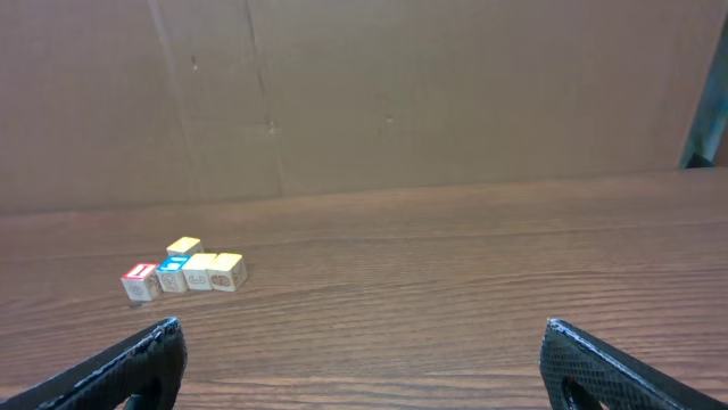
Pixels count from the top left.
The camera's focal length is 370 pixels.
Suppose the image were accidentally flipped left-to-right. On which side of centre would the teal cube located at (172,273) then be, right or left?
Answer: Right
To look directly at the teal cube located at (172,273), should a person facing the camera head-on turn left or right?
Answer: Right
